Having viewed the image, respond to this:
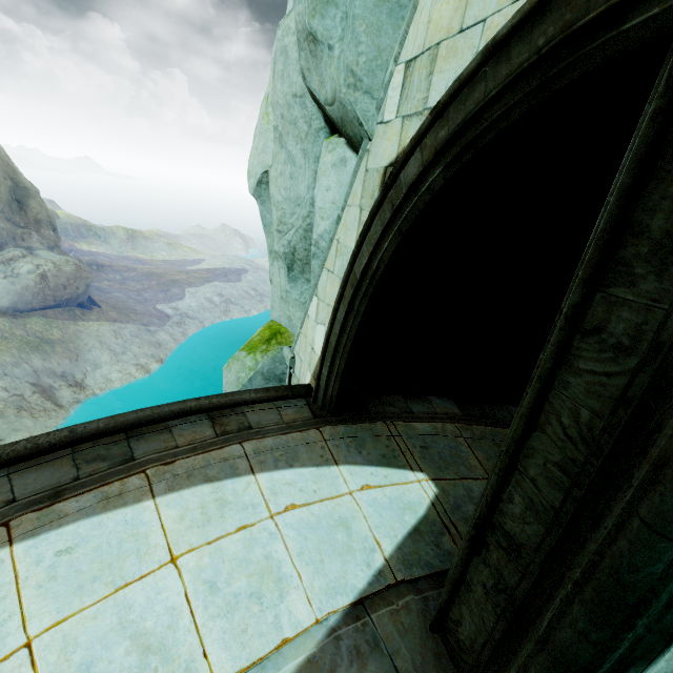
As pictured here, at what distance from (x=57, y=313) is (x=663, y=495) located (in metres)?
38.4

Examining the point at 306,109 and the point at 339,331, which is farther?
the point at 306,109

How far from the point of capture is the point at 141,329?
35.5 meters

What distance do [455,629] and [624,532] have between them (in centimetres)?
161

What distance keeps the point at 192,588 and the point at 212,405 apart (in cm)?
219

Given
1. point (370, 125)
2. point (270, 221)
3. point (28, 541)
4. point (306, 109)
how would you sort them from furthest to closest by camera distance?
1. point (270, 221)
2. point (306, 109)
3. point (370, 125)
4. point (28, 541)

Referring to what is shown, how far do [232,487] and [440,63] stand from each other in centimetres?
404

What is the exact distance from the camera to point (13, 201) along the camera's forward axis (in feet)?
101

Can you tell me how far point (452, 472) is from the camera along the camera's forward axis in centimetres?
401

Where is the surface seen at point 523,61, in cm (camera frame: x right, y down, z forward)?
(102, -150, 183)

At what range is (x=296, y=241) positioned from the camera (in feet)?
19.5

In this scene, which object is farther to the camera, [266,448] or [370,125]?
[266,448]

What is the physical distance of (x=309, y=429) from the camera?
171 inches

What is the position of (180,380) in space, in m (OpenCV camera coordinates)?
(-15.29, 4.27, 32.94)

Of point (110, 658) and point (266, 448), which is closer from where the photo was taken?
point (110, 658)

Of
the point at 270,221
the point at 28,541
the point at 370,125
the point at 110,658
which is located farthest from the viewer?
the point at 270,221

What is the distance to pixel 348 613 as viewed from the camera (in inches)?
97.8

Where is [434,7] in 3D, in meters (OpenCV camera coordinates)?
(0.74, -2.46, 2.52)

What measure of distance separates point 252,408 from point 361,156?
337 centimetres

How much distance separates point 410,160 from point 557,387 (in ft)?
6.85

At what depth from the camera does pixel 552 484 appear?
1634 millimetres

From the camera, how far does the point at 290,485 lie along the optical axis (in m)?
3.48

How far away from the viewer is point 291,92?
4836 mm
